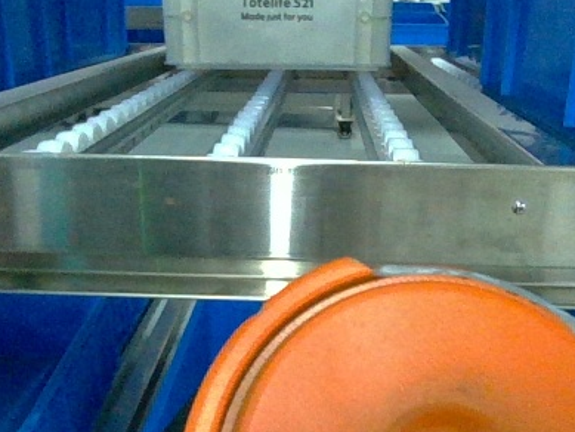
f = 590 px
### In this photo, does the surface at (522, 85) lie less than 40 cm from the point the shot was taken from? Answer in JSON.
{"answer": false}

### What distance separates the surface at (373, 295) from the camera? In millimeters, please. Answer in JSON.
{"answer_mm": 72}

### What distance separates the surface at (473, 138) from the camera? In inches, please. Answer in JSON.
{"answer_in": 20.7}

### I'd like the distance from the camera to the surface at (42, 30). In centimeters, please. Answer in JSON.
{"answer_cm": 78.6}

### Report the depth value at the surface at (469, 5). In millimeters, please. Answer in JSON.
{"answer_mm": 1038}

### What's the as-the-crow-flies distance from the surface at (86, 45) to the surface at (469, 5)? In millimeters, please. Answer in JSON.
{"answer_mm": 668}

